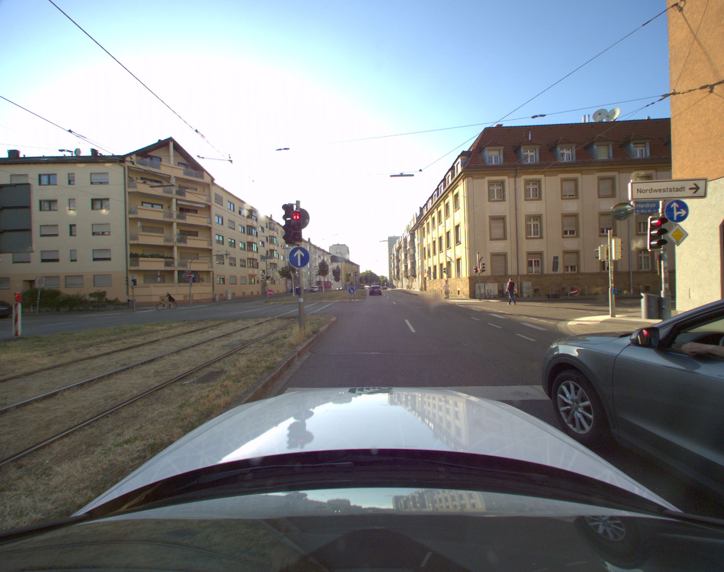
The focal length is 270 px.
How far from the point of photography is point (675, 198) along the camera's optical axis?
7.03m

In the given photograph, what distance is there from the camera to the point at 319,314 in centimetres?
1312

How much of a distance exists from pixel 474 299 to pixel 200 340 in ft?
70.9

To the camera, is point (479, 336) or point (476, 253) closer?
point (479, 336)

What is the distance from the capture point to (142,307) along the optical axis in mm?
29324

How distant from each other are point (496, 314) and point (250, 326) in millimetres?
10878

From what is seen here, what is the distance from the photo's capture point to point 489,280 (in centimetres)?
2484

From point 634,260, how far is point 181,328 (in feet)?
113

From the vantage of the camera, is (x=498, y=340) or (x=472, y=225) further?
(x=472, y=225)

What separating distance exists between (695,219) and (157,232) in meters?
42.0

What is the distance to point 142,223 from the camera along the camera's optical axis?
101 feet

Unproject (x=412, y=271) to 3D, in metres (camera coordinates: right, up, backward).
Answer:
(9.03, 2.42, -53.57)

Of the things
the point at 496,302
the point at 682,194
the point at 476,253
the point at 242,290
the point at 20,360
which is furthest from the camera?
the point at 242,290

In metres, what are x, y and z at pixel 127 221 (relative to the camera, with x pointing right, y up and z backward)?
(-25.79, 6.71, -29.22)

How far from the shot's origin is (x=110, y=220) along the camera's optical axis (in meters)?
29.6

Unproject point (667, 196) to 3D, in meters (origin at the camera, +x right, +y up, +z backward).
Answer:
(7.82, 2.24, -7.03)

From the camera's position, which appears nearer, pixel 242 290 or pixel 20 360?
pixel 20 360

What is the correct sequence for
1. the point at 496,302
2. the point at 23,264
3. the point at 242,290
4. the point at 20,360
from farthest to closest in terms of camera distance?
the point at 242,290 > the point at 23,264 > the point at 496,302 > the point at 20,360

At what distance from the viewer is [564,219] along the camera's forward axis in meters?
24.9

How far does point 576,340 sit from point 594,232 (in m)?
29.2

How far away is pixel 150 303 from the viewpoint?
29.6m

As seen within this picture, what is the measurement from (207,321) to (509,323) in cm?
1269

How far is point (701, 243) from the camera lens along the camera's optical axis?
25.6ft
